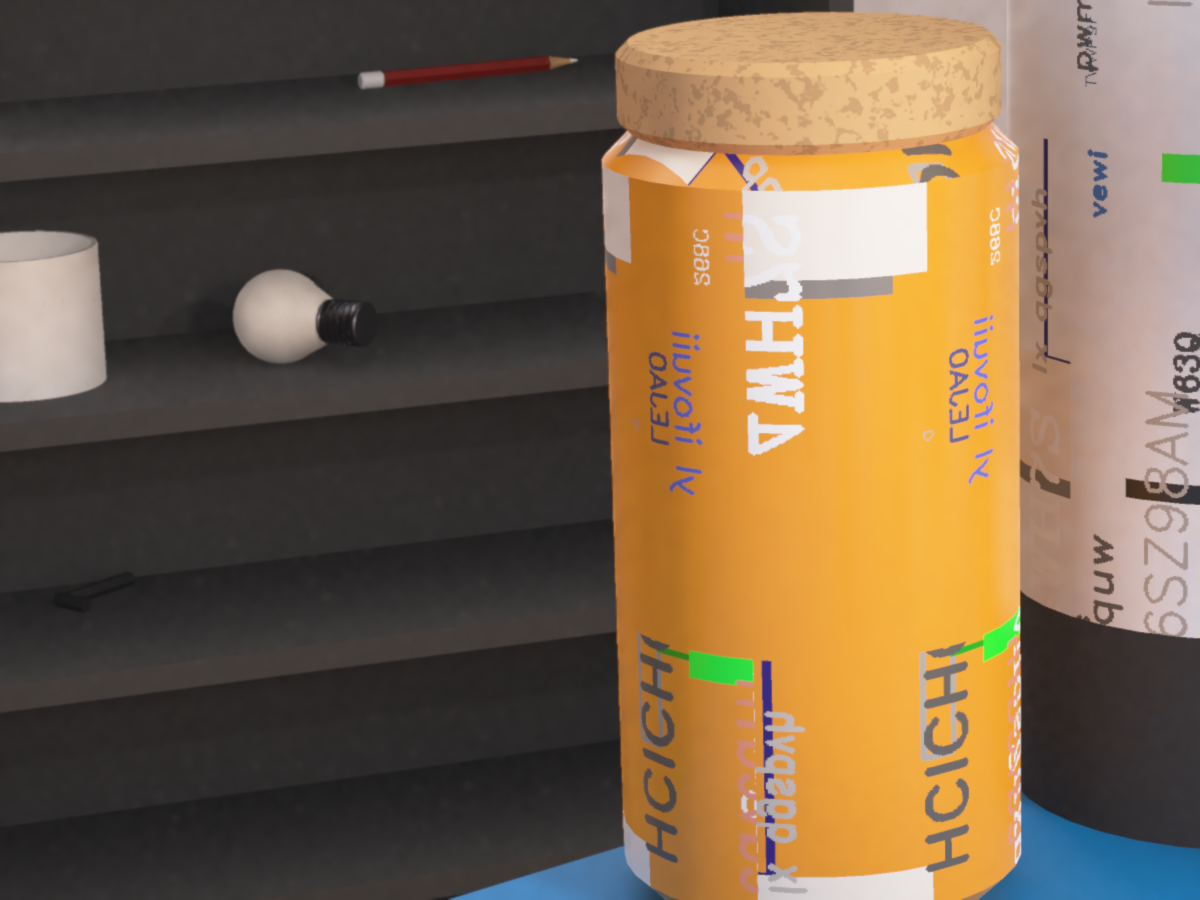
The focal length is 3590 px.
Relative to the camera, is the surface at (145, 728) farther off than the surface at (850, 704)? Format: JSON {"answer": true}
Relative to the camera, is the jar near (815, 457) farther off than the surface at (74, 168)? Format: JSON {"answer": false}
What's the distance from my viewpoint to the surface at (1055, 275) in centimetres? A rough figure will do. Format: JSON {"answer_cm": 64}
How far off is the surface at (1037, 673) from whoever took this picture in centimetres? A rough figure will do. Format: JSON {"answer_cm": 67}
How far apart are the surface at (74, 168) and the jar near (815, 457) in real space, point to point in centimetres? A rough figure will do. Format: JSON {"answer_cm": 135}
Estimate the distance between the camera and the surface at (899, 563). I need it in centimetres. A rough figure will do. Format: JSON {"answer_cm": 59}
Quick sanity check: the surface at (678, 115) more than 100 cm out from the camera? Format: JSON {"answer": false}
